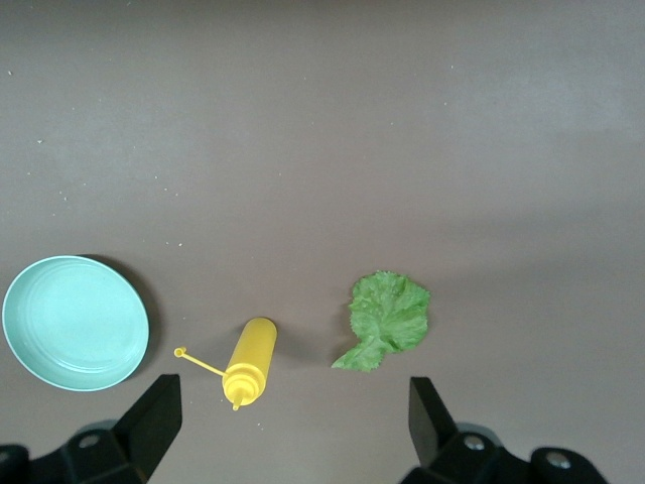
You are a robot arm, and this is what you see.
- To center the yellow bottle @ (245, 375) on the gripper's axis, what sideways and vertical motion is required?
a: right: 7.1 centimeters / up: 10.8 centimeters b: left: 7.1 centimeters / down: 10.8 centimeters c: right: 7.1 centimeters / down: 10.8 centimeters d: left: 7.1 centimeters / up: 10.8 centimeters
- b: left: 7.1 centimeters / down: 10.8 centimeters
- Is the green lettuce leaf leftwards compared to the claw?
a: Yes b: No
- b: No
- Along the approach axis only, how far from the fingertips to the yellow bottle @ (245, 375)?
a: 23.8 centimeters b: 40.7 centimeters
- a: 23.8 centimeters
